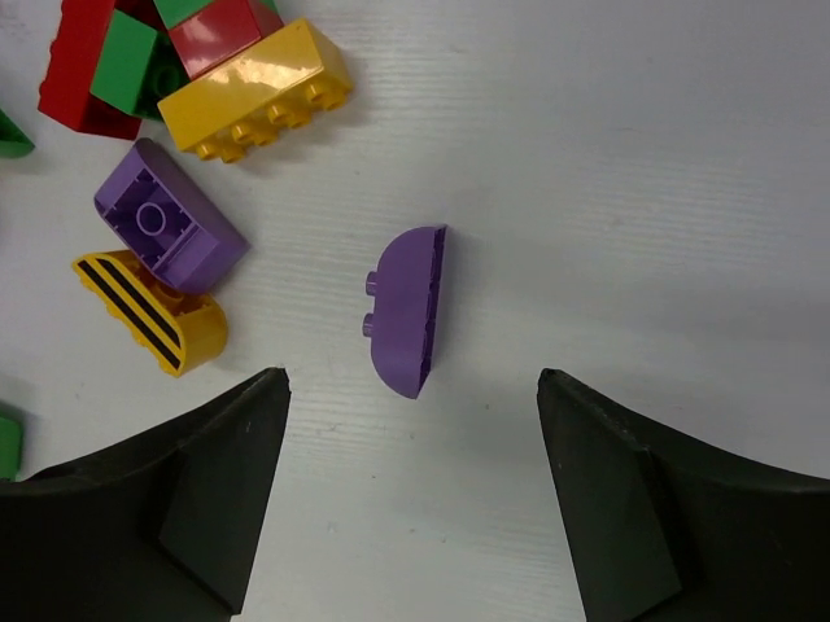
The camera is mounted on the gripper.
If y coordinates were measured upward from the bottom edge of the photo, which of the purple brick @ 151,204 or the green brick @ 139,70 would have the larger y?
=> The green brick
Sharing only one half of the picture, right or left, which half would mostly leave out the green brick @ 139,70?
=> Right
